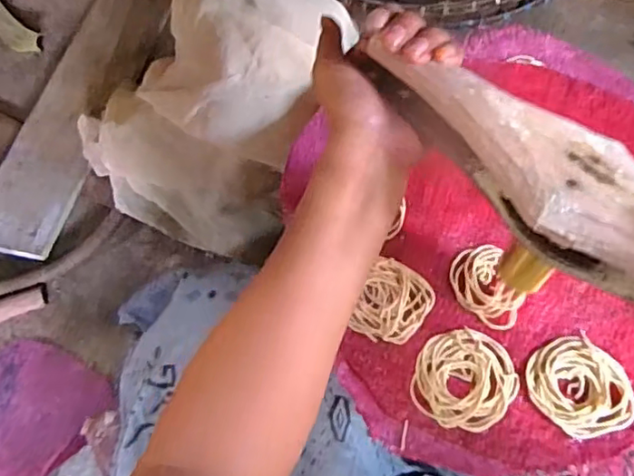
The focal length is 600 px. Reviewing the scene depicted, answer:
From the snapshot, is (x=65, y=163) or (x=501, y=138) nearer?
(x=501, y=138)

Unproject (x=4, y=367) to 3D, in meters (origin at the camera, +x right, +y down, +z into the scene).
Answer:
(-0.417, 0.170, 0.849)

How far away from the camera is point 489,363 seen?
0.446 metres

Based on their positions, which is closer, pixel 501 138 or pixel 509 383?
pixel 501 138

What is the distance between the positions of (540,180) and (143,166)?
59.1 cm

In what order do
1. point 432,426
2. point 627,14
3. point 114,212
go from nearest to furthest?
point 432,426 < point 114,212 < point 627,14

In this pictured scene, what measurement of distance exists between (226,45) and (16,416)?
57.8cm

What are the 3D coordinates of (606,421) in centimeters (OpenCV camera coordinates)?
(20.6, 12.9, 43.1)

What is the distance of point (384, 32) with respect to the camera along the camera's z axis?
1.147 ft

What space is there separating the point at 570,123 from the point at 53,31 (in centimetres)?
102.4

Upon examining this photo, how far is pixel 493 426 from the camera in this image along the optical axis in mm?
431

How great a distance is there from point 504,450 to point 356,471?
0.553 ft

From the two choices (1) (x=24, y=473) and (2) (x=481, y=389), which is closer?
(2) (x=481, y=389)

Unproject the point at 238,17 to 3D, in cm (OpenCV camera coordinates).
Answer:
(-7.5, -21.1, 55.6)

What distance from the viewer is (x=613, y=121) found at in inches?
20.71

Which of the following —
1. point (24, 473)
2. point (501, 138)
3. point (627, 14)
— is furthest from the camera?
point (627, 14)

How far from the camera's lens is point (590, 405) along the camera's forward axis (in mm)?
433

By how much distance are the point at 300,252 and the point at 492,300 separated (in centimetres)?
17.8

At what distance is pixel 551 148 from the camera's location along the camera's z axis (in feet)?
1.024

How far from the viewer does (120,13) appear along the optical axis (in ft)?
3.433

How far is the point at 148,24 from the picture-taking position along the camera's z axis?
104.6cm

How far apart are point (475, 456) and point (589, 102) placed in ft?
1.084

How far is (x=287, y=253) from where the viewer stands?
375 mm
